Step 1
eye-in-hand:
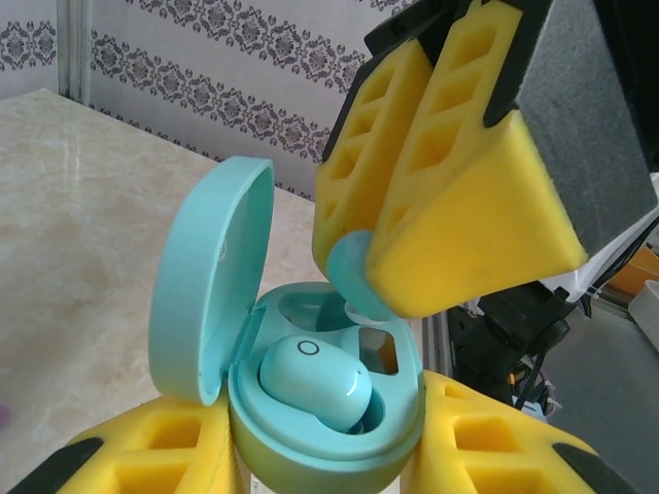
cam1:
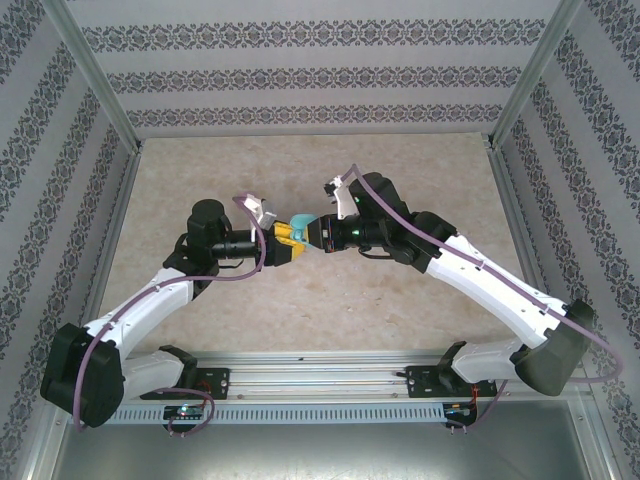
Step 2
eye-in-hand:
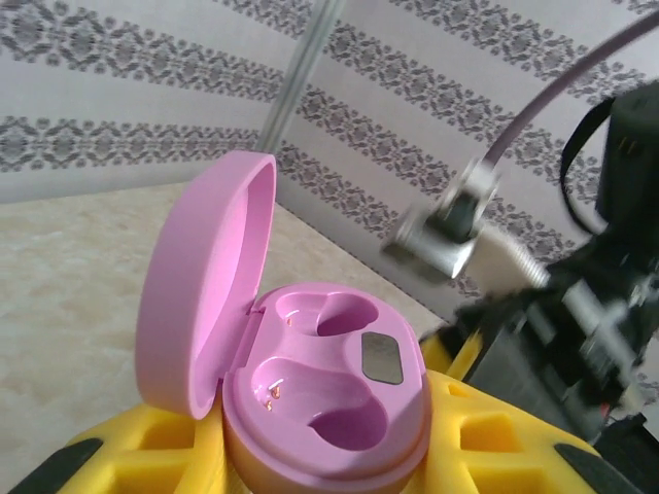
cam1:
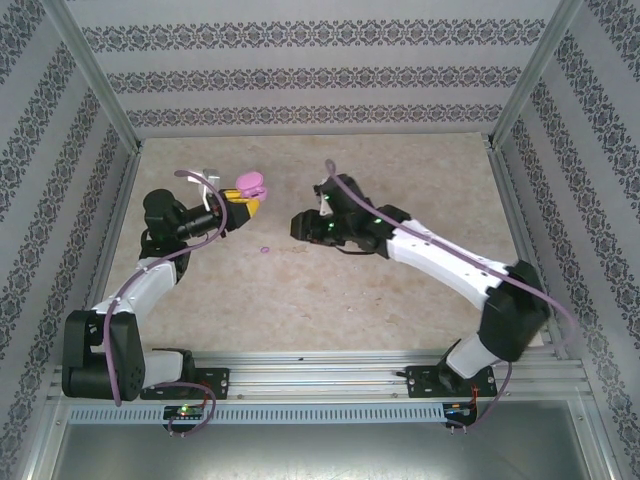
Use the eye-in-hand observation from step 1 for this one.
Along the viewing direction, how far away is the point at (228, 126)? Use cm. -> 74.3
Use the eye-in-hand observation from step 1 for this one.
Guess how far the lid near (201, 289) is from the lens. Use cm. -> 5.6
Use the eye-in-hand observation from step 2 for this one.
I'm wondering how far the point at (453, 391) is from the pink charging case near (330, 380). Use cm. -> 2.5
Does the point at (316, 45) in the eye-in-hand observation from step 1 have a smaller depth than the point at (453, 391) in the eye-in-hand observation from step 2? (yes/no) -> no
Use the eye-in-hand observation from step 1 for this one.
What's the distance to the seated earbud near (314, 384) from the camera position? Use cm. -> 7.0
